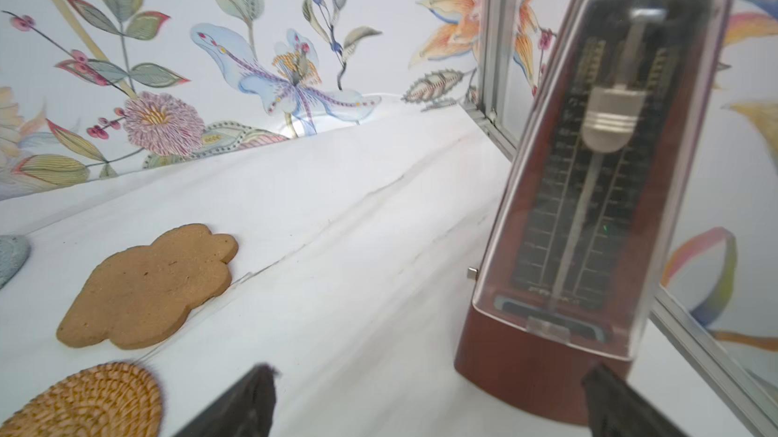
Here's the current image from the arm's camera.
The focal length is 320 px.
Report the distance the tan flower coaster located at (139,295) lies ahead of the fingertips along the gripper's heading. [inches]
About 5.2 inches.
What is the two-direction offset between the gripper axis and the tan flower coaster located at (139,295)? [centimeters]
23.4 centimeters left, 8.5 centimeters down.
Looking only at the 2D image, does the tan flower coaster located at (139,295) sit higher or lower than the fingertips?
Higher.
